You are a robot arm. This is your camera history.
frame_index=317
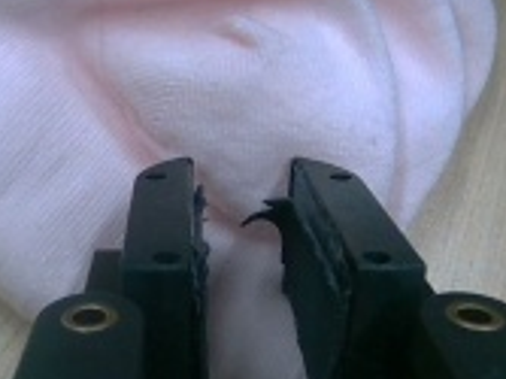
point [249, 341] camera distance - 0.097 m.
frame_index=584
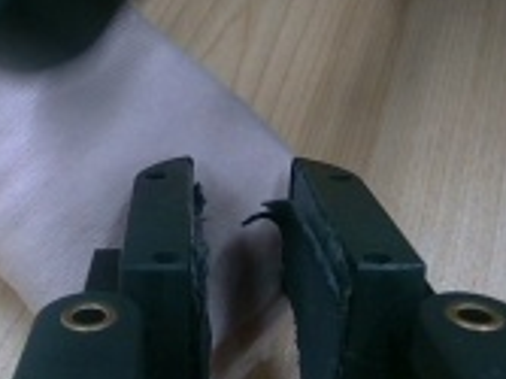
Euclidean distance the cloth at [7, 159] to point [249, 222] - 0.043 m.
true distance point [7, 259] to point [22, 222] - 0.007 m.
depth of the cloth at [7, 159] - 0.106 m.
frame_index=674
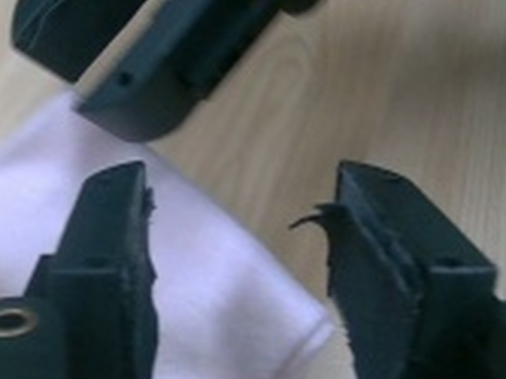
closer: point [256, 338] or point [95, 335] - Point [95, 335].
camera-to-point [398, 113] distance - 0.235 m.
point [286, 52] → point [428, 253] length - 0.180 m.
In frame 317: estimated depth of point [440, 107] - 0.114 m.
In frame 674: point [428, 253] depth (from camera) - 0.079 m.
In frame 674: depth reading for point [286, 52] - 0.250 m.
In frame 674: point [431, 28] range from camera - 0.270 m.
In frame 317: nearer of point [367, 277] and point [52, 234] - Point [367, 277].
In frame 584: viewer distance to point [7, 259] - 0.103 m.
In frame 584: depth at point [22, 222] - 0.101 m.
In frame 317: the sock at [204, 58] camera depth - 0.100 m.
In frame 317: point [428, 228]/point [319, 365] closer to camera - Point [319, 365].
